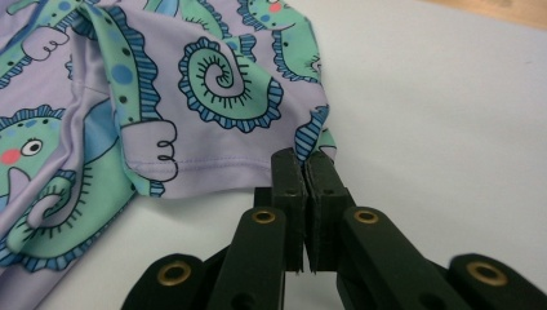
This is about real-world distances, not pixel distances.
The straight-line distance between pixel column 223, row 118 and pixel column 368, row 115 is 3.1 in.
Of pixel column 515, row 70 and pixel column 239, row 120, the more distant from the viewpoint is pixel column 515, row 70.
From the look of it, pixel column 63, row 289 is 4.0 in from the camera.
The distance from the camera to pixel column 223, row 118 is 4.1 in.
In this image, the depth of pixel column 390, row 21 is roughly 7.1 in.
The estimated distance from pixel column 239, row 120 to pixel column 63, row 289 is 3.5 in.
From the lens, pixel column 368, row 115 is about 5.6 in away.
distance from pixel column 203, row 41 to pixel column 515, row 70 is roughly 7.0 in
